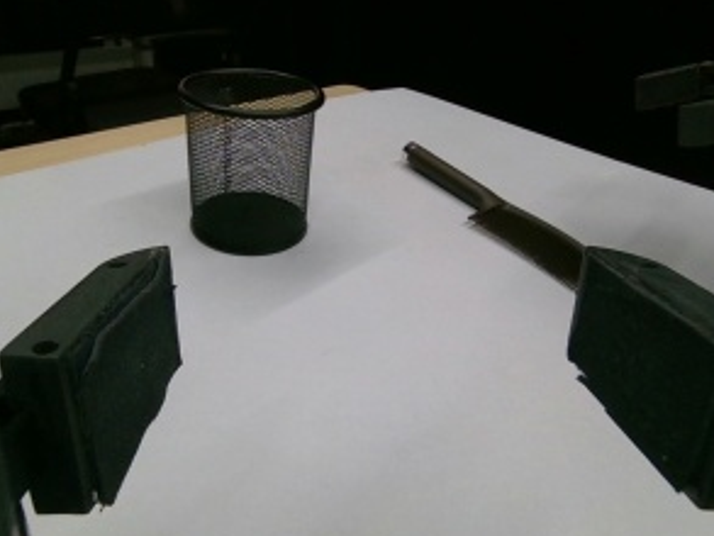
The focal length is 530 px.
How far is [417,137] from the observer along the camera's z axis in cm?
58.0

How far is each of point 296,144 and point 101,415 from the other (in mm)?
268

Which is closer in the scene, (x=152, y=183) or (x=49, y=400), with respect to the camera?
(x=49, y=400)

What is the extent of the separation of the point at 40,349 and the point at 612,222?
1.562 feet

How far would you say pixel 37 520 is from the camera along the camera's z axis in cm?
19.1

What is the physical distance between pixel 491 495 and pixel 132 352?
0.191 metres

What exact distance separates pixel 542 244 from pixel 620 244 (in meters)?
0.078

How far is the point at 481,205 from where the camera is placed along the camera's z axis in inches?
17.43

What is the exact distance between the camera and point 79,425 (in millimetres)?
69

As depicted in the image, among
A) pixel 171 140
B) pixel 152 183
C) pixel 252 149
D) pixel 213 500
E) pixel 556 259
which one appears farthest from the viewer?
pixel 171 140

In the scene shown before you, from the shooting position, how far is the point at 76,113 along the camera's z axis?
3.337 ft

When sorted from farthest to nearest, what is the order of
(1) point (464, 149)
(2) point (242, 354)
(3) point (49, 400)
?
(1) point (464, 149), (2) point (242, 354), (3) point (49, 400)

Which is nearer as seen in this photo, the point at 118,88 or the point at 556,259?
the point at 556,259

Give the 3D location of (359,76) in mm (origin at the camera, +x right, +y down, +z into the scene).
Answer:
(7, -561, 1561)

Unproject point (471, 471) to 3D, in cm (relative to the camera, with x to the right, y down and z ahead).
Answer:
(5.1, 9.1, 23.6)

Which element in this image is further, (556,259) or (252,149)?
(556,259)

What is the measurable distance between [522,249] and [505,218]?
0.123ft

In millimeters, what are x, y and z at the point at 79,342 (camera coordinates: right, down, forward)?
(-37, 10, 70)

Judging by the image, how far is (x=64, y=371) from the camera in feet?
0.217

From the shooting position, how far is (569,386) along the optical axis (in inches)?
11.39

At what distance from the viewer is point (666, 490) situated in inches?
9.49

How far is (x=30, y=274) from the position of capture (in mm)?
309

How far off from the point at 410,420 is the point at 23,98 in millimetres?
1267
